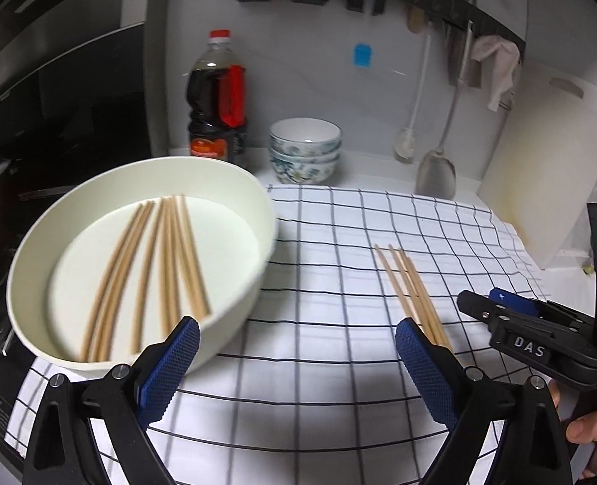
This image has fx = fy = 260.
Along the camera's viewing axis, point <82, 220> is 0.250 metres out.
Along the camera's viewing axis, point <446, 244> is 0.348 metres out.
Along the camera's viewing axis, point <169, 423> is 0.138 metres out.
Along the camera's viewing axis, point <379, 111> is 0.426 metres out.
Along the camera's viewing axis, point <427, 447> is 0.138 metres out.
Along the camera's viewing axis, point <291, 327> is 0.224 metres out.
